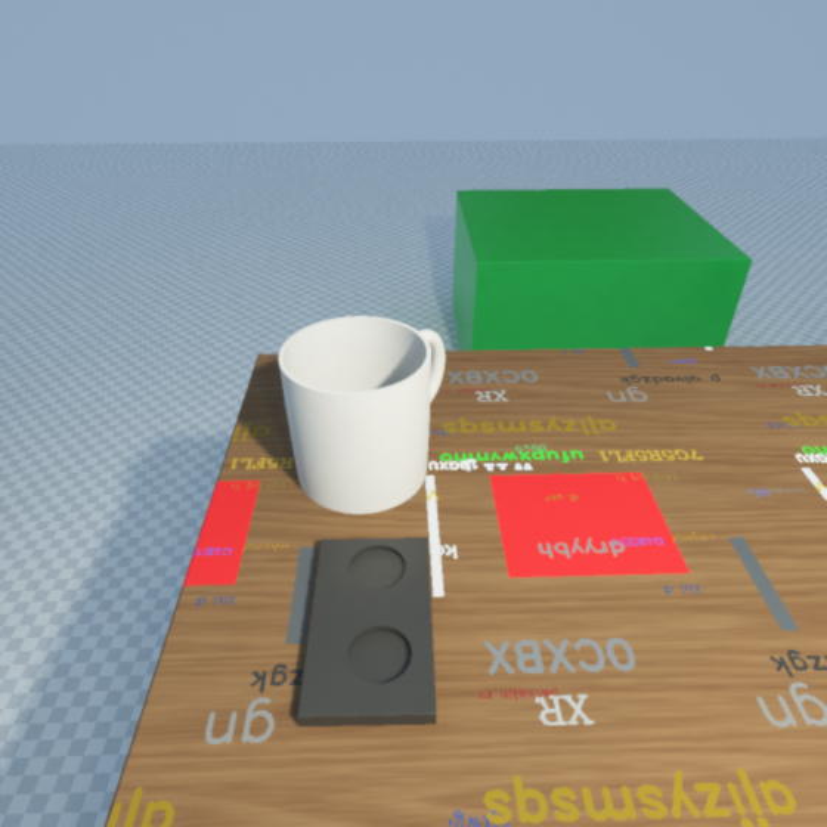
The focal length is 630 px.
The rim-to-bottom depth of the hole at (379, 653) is 0.5 cm.
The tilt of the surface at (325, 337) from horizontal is 90°.
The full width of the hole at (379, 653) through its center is 3.1 cm.
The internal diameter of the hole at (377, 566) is 3.1 cm.
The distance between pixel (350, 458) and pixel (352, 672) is 11.7 cm.
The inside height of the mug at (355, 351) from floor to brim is 8.5 cm.
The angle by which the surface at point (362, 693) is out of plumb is 90°.
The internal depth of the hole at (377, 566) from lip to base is 0.4 cm.
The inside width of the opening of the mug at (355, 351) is 8.5 cm.
